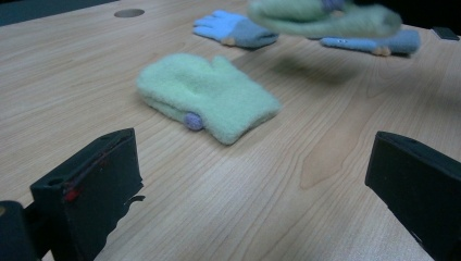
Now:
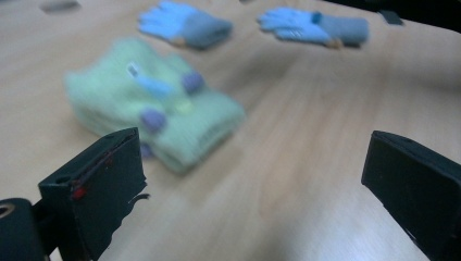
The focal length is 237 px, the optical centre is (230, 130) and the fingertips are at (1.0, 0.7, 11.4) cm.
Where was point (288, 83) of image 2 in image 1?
[332, 81]
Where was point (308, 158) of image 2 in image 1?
[351, 144]
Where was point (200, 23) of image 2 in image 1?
[250, 29]
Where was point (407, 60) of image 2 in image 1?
out of view
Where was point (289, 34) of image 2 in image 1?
[336, 42]
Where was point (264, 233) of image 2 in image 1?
[305, 205]
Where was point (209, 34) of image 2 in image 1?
[258, 38]
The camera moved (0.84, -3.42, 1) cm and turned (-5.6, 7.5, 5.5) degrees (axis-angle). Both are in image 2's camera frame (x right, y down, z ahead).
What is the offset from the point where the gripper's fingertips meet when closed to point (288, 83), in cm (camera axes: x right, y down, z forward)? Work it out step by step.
Same point in image 1: (332, 81)
Lens distortion: small
Without the rotation = (332, 81) rotated by (5.6, -7.5, -5.5) degrees = (293, 51)
Shift in y = 51 - 83 = -32 px
Pixels from centre = 51 - 130 = -79 px
Depth = (focal length * move down - pixels from centre * move ahead) / shift = (237 * (-3.42) - (-79) * 1) / (-32) = (-810.54 - (-79)) / (-32) = -731.54 / (-32) = 22.9 cm
Right of the camera = (x - centre x) * depth / focal length = (288 - 230) * 22.9 / 237 = 5.6 cm
Down from the camera = (y - centre y) * depth / focal length = (83 - 130) * 22.9 / 237 = -4.5 cm
Offset = (right, down, depth) - fingertips = (5.6, -4.5, 22.9) - (1.0, 0.7, 11.4) = (4.6, -5.2, 11.5) cm
Is that point where the fingertips would close? no
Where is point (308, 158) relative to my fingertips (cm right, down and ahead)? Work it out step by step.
Same point in image 1: (351, 144)
Lens distortion: small
Without the rotation = (351, 144) rotated by (5.6, -7.5, -5.5) degrees = (314, 111)
Shift in y = 111 - 158 = -47 px
Pixels from centre = 111 - 130 = -19 px
Depth = (focal length * move down - pixels from centre * move ahead) / shift = (237 * (-3.42) - (-19) * 1) / (-47) = (-810.54 - (-19)) / (-47) = -791.54 / (-47) = 16.8 cm
Right of the camera = (x - centre x) * depth / focal length = (308 - 230) * 16.8 / 237 = 5.5 cm
Down from the camera = (y - centre y) * depth / focal length = (158 - 130) * 16.8 / 237 = 2.0 cm
Offset = (right, down, depth) - fingertips = (5.5, 2.0, 16.8) - (1.0, 0.7, 11.4) = (4.5, 1.3, 5.4) cm
Is that point where the fingertips would close? no
